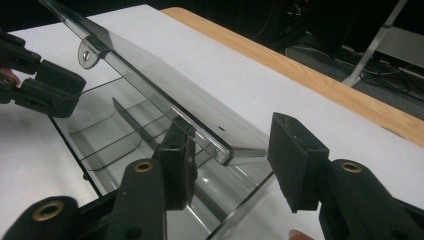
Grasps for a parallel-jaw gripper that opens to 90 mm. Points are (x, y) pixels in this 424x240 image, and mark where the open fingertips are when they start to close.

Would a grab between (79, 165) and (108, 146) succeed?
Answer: No

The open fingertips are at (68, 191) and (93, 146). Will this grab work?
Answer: No

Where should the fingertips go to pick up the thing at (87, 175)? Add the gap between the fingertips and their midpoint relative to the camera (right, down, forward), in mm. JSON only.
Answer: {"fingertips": [[69, 173], [93, 159]], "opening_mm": 22, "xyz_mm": [-121, 44, 202]}

